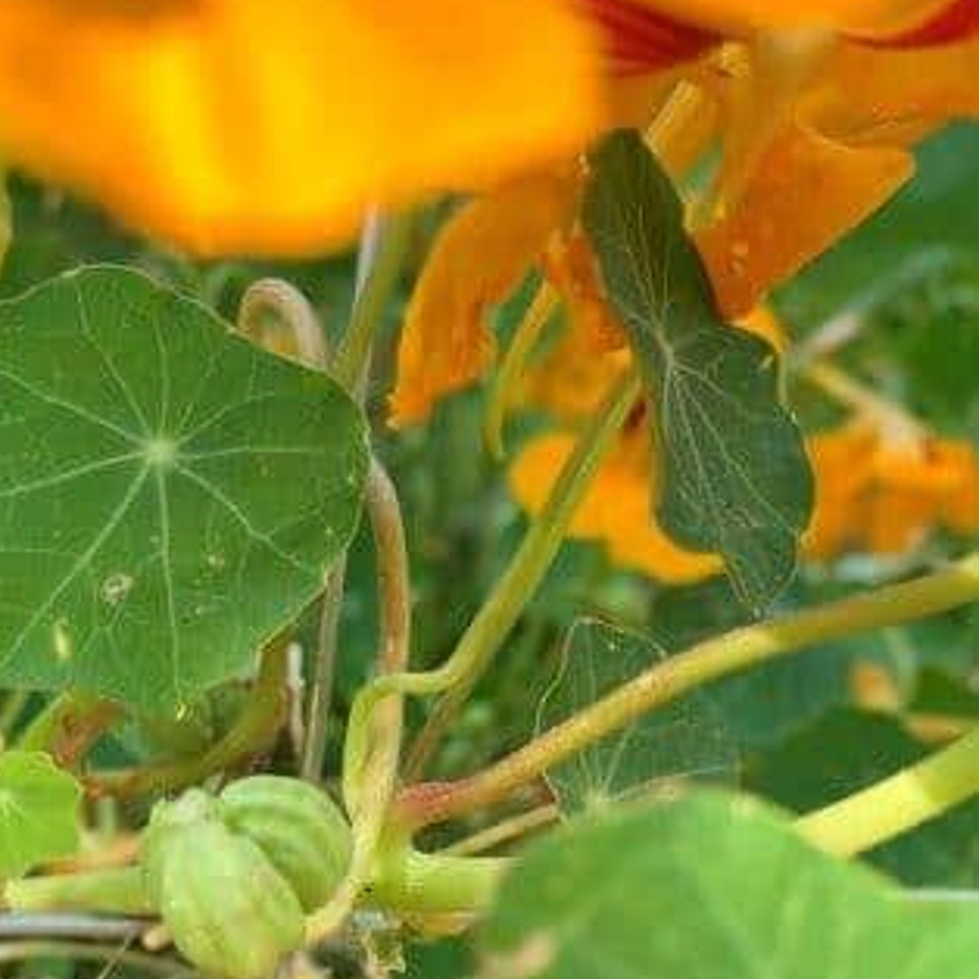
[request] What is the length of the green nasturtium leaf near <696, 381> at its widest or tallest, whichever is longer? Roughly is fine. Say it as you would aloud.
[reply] Four centimetres
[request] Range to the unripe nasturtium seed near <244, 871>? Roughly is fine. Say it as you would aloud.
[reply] Twenty-seven centimetres
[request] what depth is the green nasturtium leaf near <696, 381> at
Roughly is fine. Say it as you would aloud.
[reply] Twenty-nine centimetres
